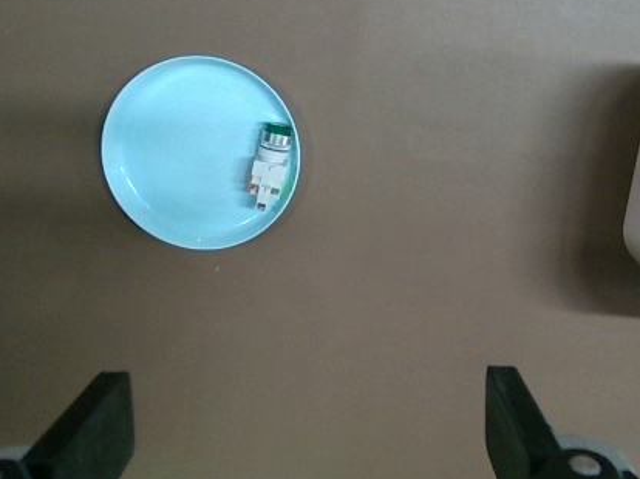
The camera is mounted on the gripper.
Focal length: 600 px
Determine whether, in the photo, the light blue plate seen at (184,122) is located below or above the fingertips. above
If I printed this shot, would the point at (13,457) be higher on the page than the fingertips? no
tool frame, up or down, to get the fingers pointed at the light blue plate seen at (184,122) up
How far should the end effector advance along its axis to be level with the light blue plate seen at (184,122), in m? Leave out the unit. 0.409
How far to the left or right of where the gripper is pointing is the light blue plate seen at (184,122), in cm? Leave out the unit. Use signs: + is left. 14.7
